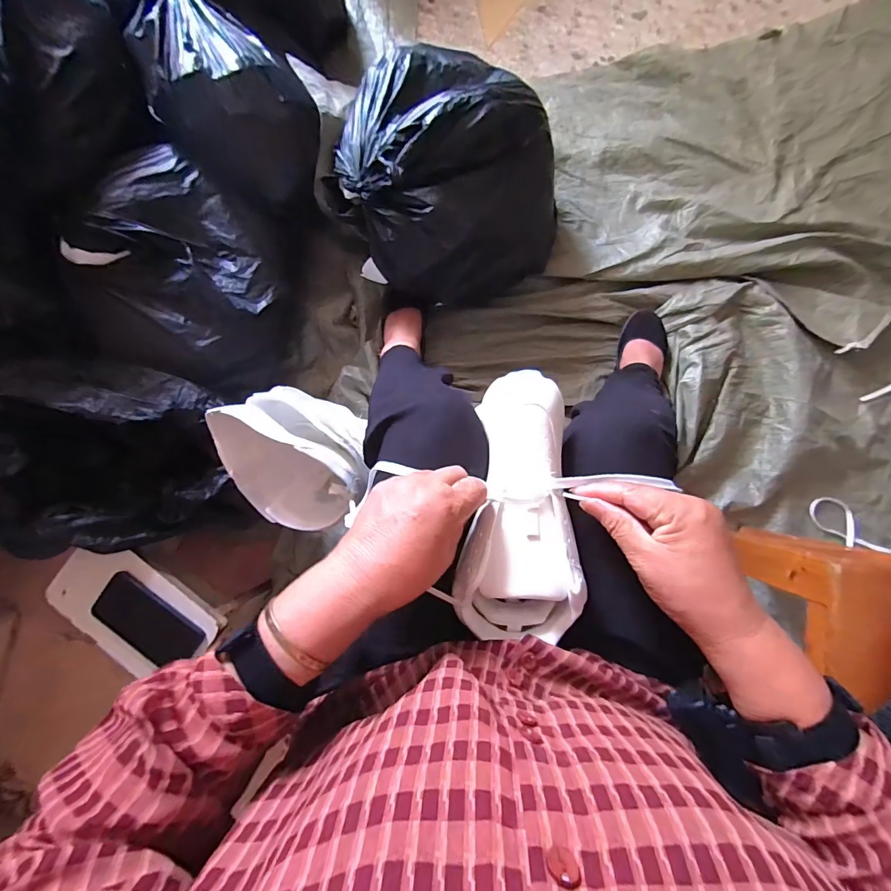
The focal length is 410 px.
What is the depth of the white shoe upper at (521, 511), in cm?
37.5
